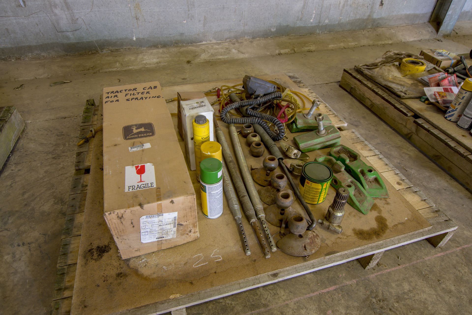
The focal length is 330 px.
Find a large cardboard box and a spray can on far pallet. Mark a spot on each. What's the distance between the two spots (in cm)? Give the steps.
Large cardboard box: at (145, 173), depth ≈ 107.0 cm
Spray can on far pallet: at (199, 138), depth ≈ 123.9 cm
Gap across the image ≈ 20.1 cm
Depth gap = 123.9 − 107.0 = 16.9 cm
Total distance = √(gap across the image² + depth gap²) = √(20.1² + 16.9²) = 26.3 cm
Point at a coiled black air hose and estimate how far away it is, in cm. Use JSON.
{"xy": [255, 115], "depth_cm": 169.4}
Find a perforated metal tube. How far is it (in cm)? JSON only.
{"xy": [250, 185], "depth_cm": 130.9}
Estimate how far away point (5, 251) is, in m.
1.453
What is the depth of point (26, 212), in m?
1.611
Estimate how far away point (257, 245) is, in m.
1.168
